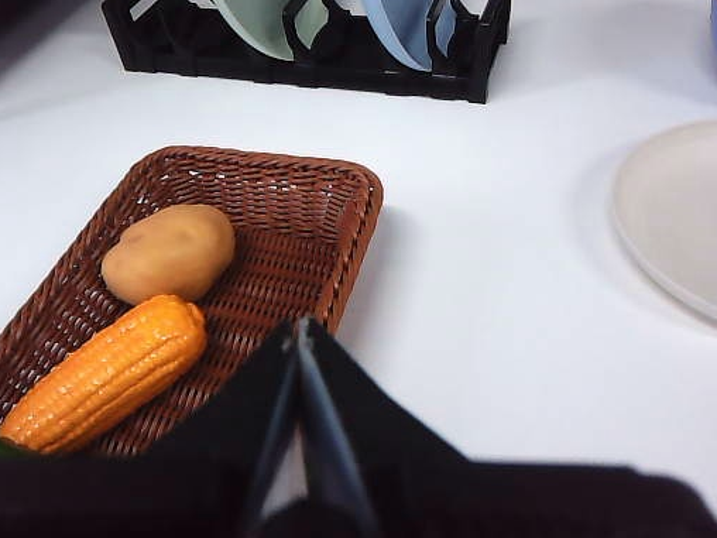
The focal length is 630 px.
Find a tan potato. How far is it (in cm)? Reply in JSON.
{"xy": [171, 252], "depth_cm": 40.1}
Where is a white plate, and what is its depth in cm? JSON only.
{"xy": [683, 216], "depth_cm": 44.9}
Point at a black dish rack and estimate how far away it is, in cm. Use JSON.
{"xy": [326, 41], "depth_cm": 66.6}
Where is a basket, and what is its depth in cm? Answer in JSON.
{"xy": [302, 208], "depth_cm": 46.8}
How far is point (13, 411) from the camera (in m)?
0.358
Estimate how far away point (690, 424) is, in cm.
34.9
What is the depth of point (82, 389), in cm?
35.5
